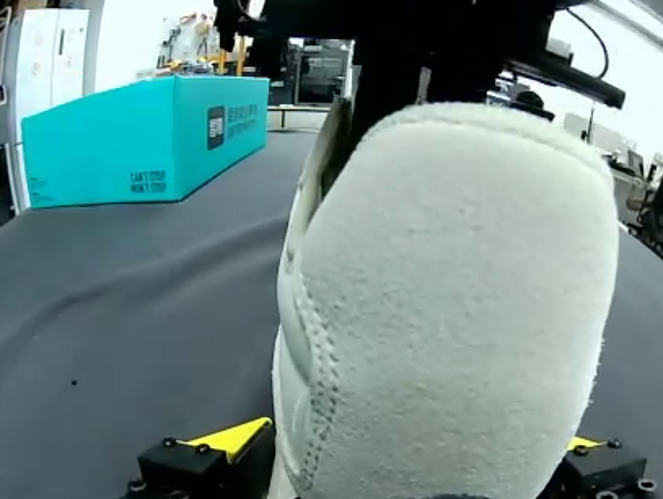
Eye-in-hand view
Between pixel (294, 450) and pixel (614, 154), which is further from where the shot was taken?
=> pixel (614, 154)
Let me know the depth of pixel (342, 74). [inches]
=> 95
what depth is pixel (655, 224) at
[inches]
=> 80
